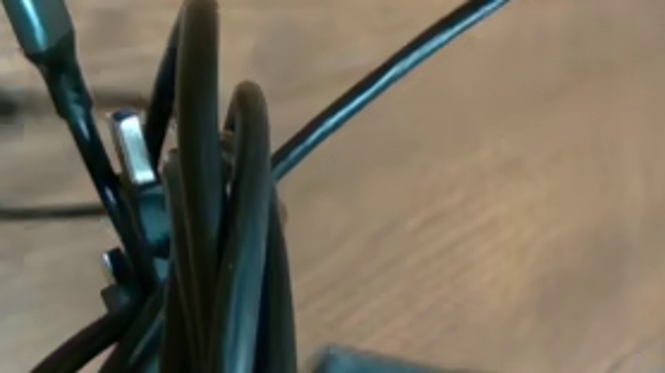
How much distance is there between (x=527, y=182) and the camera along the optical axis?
565mm

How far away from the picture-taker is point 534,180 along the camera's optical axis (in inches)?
22.54

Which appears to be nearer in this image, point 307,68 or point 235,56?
point 235,56

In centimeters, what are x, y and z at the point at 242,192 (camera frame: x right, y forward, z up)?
(-1.1, 9.4, -0.1)

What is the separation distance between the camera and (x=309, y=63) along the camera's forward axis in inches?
15.99

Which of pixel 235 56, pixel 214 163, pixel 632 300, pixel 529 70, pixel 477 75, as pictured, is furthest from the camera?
pixel 632 300

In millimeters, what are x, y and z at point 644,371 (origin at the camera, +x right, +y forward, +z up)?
(287, 736, -173)

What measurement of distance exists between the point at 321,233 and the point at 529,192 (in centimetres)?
20.9

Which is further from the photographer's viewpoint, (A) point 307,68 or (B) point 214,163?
(A) point 307,68

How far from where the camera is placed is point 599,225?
648mm

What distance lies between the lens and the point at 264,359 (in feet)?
0.28

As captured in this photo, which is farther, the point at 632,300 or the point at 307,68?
the point at 632,300

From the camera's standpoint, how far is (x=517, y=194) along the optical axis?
21.97 inches

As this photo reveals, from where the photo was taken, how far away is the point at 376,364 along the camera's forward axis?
17.9 cm

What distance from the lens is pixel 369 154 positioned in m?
0.44

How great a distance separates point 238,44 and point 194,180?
0.29 metres

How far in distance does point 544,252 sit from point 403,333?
0.542ft

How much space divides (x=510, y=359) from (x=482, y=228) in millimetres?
107

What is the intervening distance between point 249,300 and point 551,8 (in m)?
0.53

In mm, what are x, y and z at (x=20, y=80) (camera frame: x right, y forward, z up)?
(-121, 293, 41)

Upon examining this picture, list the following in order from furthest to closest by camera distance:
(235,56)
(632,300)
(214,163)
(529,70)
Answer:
(632,300) → (529,70) → (235,56) → (214,163)

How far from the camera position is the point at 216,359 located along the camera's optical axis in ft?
0.27

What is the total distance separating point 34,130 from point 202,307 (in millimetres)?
237
